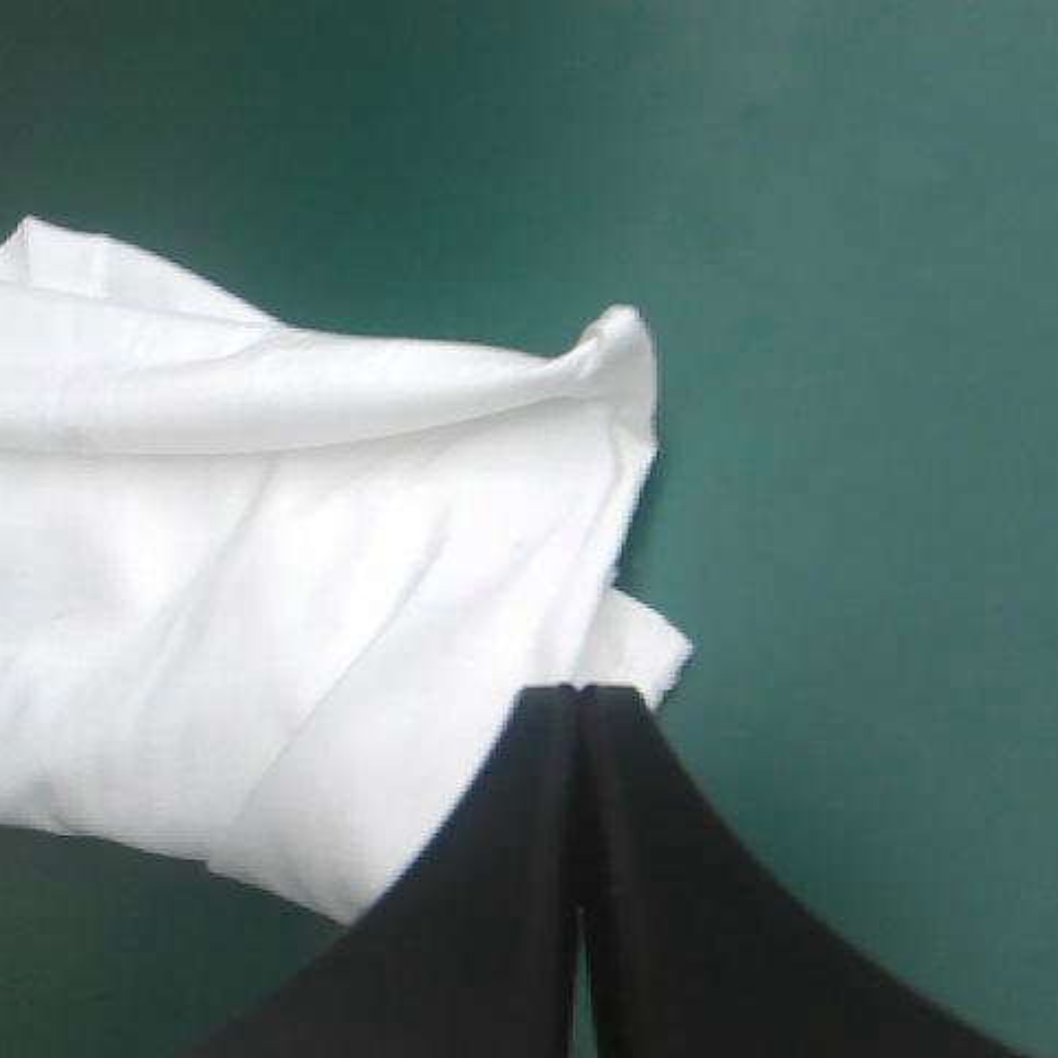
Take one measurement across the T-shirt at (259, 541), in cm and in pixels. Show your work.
Actual size ≈ 16.0 cm
Edge pixels: (211, 866), (292, 326)
Apparent size = sqrt((292 - 211)^2 + (866 - 326)^2) = 546 px
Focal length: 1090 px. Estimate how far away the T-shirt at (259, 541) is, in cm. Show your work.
Distance from the camera = focal length * actual size / apparent size = 1090 * 16.0 / 546 = 31.9 cm
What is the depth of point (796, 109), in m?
0.344
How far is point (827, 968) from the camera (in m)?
0.069
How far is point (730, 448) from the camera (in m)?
0.312
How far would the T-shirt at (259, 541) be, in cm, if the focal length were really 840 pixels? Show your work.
Distance from the camera = focal length * actual size / apparent size = 840 * 16.0 / 546 = 24.6 cm
